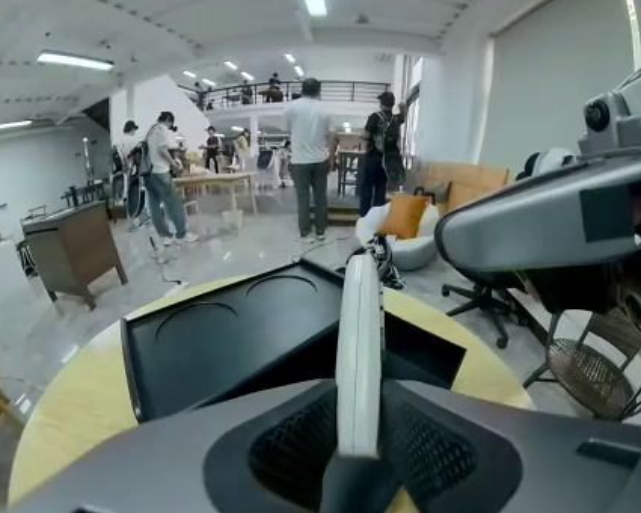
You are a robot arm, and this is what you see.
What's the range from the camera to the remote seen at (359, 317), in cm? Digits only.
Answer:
10.6
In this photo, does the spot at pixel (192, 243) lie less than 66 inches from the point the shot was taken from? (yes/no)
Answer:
No.
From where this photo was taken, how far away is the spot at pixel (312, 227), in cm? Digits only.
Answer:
291.0
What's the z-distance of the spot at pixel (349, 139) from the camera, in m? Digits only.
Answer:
4.127
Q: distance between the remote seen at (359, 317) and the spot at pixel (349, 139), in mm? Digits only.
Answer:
4647
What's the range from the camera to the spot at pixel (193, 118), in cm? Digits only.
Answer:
404.2
